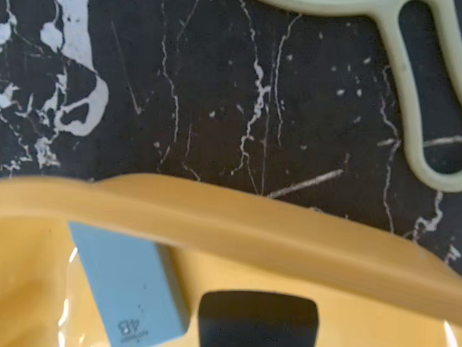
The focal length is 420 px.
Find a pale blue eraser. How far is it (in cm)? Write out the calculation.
Position in the image: (127, 265)
Endpoints: (91, 292), (171, 263)
Size in pixels = sqrt((171 - 91)^2 + (292 - 263)^2) = 85 px
True size ≈ 2.6 cm
Depth = focal length * true size / size in pixels = 420 * 2.6 / 85 = 12.8 cm
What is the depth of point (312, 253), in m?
0.066
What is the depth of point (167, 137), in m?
0.135
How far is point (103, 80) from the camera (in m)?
0.135
